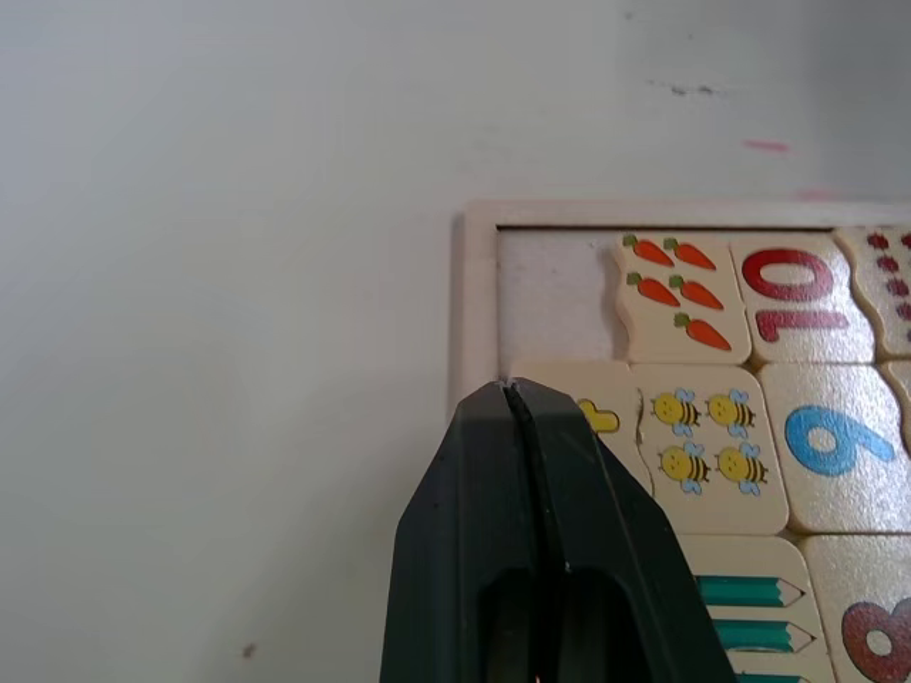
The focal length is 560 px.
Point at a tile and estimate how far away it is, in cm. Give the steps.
Position in the image: (846, 466)
Edges: (823, 364), (857, 531)
Size in pixels = sqrt((857 - 823)^2 + (531 - 364)^2) = 170 px
True size ≈ 3.5 cm
Distance = focal length * true size / size in pixels = 560 * 3.5 / 170 = 11.5 cm
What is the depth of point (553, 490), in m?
0.067
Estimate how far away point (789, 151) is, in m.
0.158
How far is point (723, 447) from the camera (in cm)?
11.4
